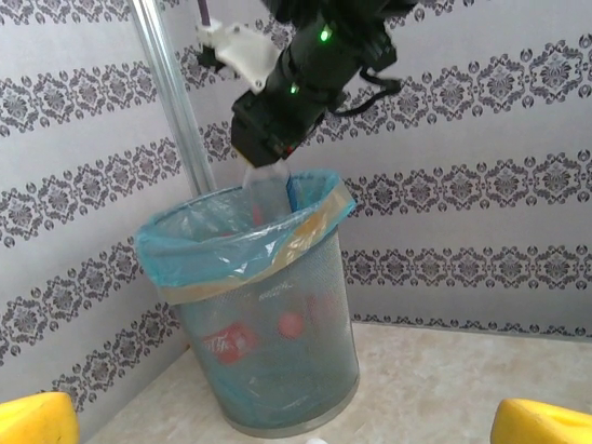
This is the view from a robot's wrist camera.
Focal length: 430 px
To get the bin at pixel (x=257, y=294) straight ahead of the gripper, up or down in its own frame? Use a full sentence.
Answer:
For pointing at the bin at pixel (x=257, y=294), the required vertical shift in the gripper's own frame is down.
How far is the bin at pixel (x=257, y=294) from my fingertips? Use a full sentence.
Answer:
The bin at pixel (x=257, y=294) sits 36.0 cm from the gripper's fingertips.
